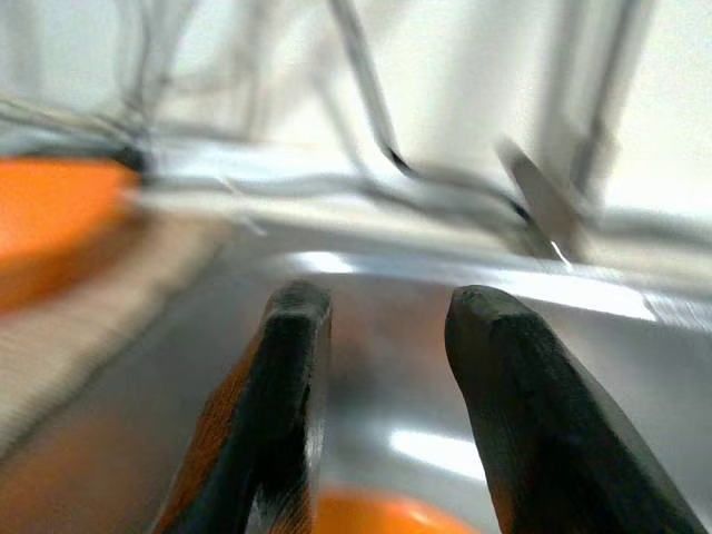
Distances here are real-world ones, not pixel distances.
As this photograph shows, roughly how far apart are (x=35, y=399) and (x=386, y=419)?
0.820 ft

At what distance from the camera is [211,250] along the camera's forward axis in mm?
319

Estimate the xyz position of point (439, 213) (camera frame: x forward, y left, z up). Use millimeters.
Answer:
(365, -69, 38)

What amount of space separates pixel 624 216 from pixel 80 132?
1.700 ft

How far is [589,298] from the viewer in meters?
0.28

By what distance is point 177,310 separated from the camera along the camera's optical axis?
0.28m

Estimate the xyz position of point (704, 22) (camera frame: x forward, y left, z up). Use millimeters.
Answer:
(277, -217, 147)

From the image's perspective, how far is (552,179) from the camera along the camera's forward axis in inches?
10.79

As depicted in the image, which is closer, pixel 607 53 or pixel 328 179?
pixel 607 53

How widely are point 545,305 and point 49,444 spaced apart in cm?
28.1

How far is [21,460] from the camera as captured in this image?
0.609 feet

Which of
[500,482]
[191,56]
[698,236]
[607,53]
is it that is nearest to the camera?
[500,482]

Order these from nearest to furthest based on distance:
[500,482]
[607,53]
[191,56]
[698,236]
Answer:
[500,482] < [607,53] < [698,236] < [191,56]

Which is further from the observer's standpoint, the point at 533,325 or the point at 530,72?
the point at 530,72

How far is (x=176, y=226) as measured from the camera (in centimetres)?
34.1

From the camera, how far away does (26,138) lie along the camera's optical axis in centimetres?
48.7

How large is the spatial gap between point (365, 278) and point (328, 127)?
152 millimetres

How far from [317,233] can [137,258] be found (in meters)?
0.13

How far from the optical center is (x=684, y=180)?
1.063 ft

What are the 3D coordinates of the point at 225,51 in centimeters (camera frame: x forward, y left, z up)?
(38.5, 11.1, 17.9)

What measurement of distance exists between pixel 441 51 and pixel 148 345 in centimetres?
28.6

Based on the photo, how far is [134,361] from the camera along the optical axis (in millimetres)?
245

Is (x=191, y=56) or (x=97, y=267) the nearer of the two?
(x=97, y=267)
